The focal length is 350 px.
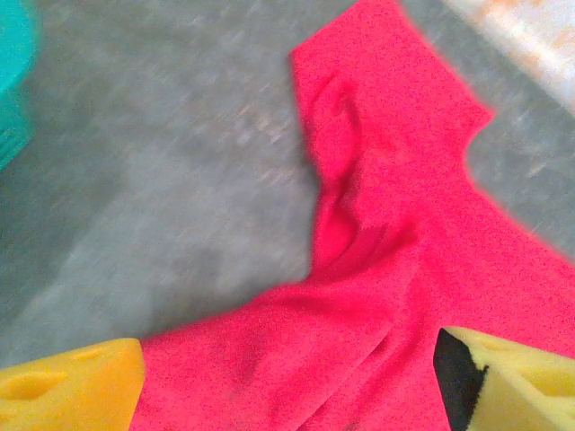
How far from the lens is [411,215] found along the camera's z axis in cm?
27.3

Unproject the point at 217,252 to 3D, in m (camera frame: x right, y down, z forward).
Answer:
(-0.047, 0.026, 0.253)

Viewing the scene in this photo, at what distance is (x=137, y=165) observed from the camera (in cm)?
24.8

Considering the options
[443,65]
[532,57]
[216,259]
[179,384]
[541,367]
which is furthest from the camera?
[532,57]

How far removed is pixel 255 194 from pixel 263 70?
10.1 centimetres

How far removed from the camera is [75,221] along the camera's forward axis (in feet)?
0.769

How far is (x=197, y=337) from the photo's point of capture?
0.731 feet

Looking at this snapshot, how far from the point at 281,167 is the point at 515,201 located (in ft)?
0.714

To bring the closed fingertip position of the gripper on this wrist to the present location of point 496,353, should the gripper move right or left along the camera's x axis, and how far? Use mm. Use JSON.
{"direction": "right", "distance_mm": 44}

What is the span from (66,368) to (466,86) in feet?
1.192

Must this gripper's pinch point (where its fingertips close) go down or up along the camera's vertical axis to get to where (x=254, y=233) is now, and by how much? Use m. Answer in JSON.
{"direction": "up", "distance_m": 0.022}

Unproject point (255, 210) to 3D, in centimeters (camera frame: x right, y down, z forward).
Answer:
(-2.0, -0.4, 26.3)

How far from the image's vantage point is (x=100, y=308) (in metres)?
0.230

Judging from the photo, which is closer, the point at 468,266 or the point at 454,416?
the point at 454,416

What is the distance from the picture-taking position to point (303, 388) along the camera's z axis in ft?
0.746

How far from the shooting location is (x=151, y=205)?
0.810ft

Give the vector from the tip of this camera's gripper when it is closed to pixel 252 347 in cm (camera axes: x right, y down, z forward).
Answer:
(-2.0, 4.8, 12.8)

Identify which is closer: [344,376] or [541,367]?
[541,367]

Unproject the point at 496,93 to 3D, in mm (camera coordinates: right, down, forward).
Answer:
(201, -116, 331)

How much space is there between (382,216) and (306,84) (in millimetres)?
122

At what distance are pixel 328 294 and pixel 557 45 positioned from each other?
32.6 centimetres

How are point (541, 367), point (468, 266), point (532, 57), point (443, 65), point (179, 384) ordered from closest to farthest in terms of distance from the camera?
point (541, 367)
point (179, 384)
point (468, 266)
point (443, 65)
point (532, 57)

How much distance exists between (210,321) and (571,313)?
0.313m

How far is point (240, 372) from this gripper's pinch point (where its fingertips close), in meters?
0.144

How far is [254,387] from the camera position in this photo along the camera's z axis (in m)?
0.219

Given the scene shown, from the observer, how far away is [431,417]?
260 millimetres
